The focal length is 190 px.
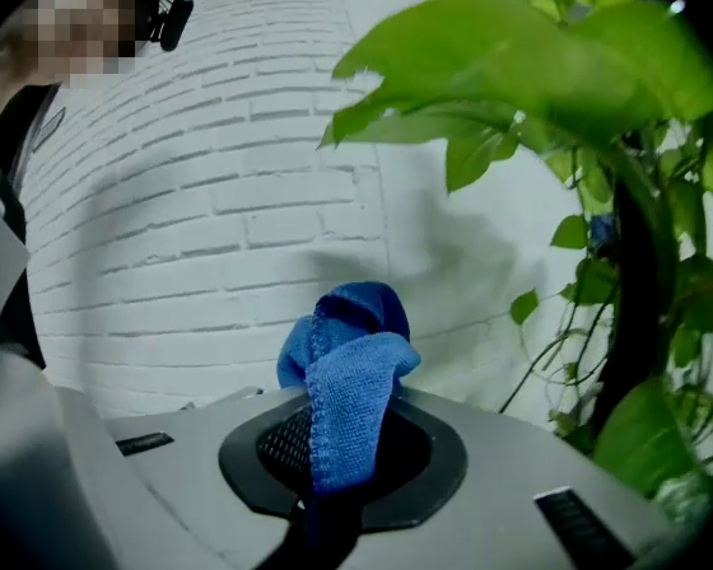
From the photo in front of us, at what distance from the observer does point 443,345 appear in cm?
40.6

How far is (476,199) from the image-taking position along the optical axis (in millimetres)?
391

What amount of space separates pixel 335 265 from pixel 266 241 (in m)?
0.127

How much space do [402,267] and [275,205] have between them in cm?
25.9

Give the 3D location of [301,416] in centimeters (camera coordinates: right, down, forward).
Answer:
(-2.3, 5.6, 7.0)

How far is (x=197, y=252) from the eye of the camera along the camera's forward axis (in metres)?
0.276

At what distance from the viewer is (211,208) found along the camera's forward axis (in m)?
0.276

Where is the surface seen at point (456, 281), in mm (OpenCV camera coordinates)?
(217, -6, 395)

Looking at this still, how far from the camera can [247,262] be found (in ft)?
0.981

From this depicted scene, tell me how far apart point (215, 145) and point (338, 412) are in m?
0.454

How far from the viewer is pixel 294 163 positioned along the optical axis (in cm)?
30.3

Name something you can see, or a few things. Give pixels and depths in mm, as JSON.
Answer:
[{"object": "blue cloth", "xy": [346, 391], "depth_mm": 74}]

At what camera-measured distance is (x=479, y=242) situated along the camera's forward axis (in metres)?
0.401

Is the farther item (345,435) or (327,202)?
(327,202)

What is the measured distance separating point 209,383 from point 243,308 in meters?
0.177

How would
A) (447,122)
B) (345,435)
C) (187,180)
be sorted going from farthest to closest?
(187,180)
(447,122)
(345,435)

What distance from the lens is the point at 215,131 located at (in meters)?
0.259

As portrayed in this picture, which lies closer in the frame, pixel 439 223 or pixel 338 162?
pixel 338 162
